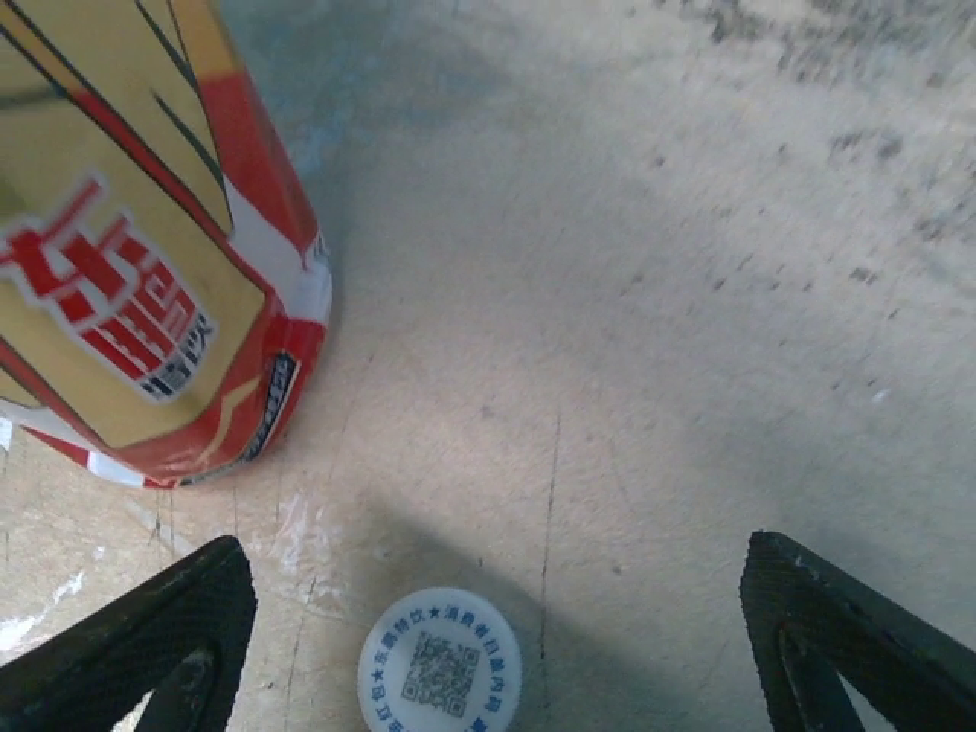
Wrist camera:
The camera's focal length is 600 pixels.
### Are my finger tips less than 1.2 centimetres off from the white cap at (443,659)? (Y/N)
N.

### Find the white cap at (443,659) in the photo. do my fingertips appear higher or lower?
Higher.

